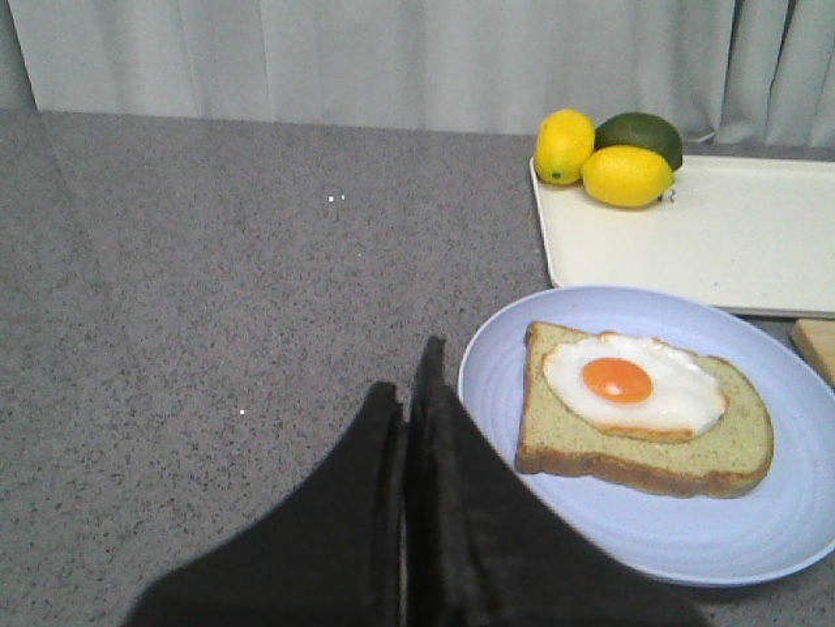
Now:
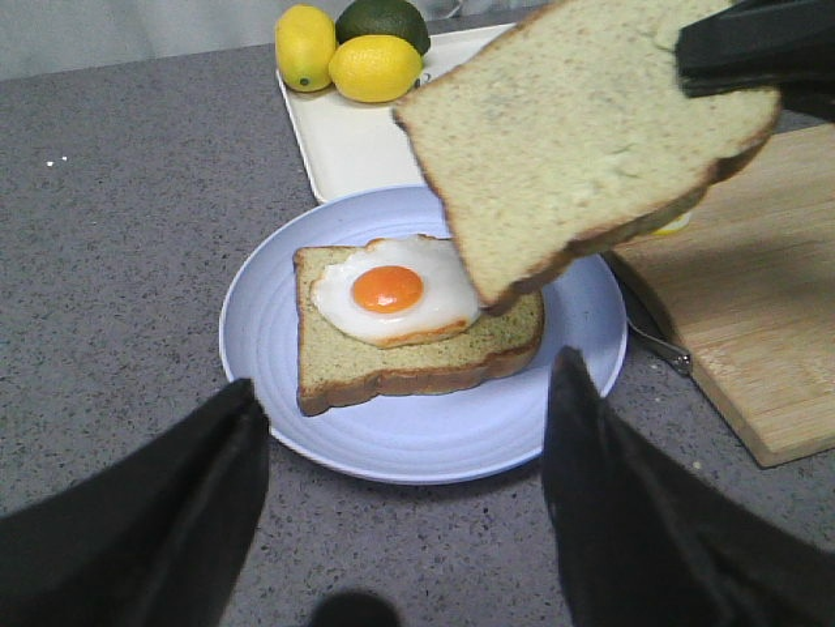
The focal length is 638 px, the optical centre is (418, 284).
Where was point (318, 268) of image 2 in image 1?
[551, 343]
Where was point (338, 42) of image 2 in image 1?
[596, 147]
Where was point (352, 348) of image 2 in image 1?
[574, 424]
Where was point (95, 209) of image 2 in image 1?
[361, 244]
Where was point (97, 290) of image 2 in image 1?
[354, 311]
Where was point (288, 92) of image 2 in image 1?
[538, 181]
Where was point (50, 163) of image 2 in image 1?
[331, 199]
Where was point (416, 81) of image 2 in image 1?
[661, 195]
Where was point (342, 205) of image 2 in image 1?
[579, 292]
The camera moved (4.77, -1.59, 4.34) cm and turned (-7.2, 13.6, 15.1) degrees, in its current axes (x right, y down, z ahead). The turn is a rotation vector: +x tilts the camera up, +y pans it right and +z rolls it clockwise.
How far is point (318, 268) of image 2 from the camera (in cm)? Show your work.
Same point in image 1: (551, 343)
Lens distortion: small
Corrected for the turn = (551, 343) rotated by (7.2, -13.6, -15.1) degrees = (399, 247)
Disparity in x = 399 - 318 = 81 px
Pixels from centre = 399 - 418 = -19 px
Depth = (focal length × move right - pixels from centre × move ahead) / disparity = (638 × 4.77 - (-19) × 4.34) / 81 = (3043.26 - (-82.46)) / 81 = 3125.72 / 81 = 38.6 cm
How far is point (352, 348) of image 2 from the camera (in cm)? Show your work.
Same point in image 1: (574, 424)
Lens distortion: small
Corrected for the turn = (574, 424) rotated by (7.2, -13.6, -15.1) degrees = (439, 315)
Disparity in x = 439 - 352 = 87 px
Pixels from centre = 439 - 418 = 21 px
Depth = (focal length × move right - pixels from centre × move ahead) / disparity = (638 × 4.77 - 21 × 4.34) / 87 = (3043.26 - 91.14) / 87 = 2952.12 / 87 = 33.9 cm
